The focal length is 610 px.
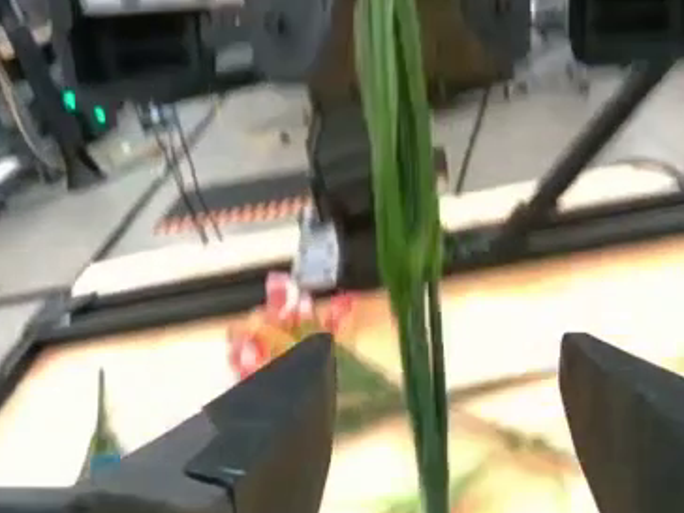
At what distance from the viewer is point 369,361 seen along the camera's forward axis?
48.8 centimetres

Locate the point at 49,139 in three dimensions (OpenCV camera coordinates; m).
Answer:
(-2.075, -0.832, 4.551)

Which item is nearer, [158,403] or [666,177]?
[158,403]

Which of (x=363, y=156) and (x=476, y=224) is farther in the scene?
(x=476, y=224)

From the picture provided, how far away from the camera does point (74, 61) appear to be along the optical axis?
0.571 ft

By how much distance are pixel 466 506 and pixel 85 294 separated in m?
0.529

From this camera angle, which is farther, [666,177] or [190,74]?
[666,177]

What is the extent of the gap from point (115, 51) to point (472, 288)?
455 millimetres

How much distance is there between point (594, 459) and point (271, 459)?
54 millimetres

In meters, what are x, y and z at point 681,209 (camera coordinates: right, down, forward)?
(0.347, -0.048, 0.593)

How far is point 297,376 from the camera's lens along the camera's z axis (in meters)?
0.087

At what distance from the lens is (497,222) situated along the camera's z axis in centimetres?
63.5

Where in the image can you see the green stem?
(406,203)

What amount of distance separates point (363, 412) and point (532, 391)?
0.130m

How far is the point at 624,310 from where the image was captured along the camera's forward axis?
502mm

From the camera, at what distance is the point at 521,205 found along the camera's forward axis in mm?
593

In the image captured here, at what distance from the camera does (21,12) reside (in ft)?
14.155

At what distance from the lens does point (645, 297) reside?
510 millimetres
